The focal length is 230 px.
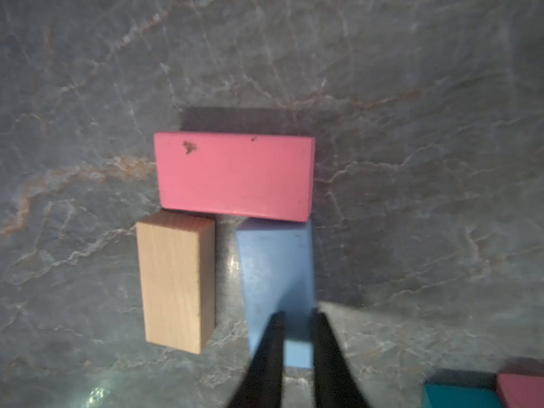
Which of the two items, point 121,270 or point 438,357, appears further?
point 121,270

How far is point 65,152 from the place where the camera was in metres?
0.122

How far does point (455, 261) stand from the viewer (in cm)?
8.7

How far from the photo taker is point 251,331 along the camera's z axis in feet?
0.321

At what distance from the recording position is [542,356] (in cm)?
8.8

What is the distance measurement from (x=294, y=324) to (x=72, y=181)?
12.6 cm

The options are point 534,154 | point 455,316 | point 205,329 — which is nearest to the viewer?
point 534,154

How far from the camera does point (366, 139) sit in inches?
3.34

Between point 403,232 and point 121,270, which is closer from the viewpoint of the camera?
point 403,232

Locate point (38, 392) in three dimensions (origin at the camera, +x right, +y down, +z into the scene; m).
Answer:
(-0.162, 0.123, 0.181)

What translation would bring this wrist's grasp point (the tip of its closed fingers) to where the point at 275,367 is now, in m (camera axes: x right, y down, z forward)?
(-0.009, -0.002, -0.025)

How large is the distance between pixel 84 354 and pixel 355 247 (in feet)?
0.589

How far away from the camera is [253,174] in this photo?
0.085 m

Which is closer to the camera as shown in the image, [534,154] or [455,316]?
[534,154]

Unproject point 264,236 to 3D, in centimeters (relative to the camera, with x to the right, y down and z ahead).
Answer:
(-0.2, 1.1, 8.5)

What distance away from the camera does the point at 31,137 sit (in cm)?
12.5

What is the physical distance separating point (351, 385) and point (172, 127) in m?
0.110

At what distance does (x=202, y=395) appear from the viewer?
0.143 metres

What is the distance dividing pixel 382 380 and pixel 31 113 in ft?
0.685

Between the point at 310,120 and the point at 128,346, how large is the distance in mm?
160

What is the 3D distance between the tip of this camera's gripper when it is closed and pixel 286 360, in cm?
1.1

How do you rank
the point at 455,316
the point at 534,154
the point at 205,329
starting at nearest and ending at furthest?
the point at 534,154 → the point at 455,316 → the point at 205,329

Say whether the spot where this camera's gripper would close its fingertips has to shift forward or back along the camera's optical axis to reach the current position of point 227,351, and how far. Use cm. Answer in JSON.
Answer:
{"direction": "forward", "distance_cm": 3.4}

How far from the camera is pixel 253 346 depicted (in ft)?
0.328

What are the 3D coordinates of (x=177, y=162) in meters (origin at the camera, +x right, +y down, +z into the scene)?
(-0.035, -0.015, 0.091)

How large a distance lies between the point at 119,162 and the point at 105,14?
56mm

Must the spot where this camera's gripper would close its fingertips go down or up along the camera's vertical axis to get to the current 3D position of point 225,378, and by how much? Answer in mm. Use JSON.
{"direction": "down", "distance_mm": 43}
